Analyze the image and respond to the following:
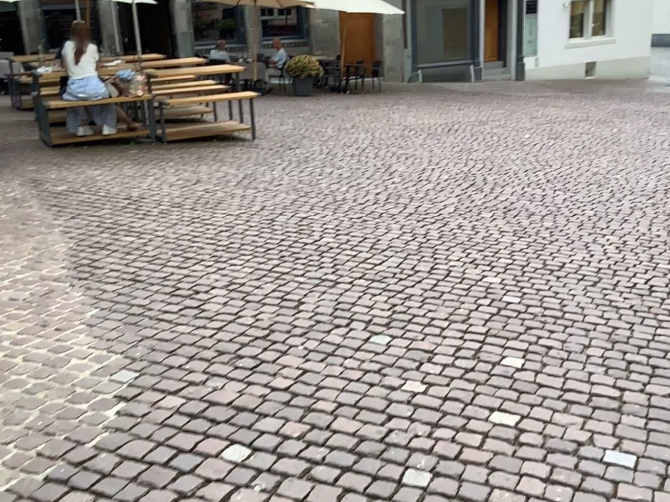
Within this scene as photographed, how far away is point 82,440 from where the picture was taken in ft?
9.75

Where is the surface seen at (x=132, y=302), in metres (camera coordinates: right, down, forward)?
(-1.08, 0.27, 4.43)

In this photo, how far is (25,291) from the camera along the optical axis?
4598 millimetres

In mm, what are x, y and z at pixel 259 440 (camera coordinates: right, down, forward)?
(-271, 681, 2986)

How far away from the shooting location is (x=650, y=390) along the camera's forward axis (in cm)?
344

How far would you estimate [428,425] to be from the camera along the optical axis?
313cm

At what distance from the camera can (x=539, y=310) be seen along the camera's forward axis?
4434 millimetres

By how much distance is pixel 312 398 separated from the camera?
3345 millimetres

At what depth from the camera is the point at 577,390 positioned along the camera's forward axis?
343cm

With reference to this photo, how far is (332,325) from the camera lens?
4.18 m

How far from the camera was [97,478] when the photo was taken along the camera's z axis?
2727mm

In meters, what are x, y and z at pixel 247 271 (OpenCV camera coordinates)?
(-0.53, 0.12, 4.98)
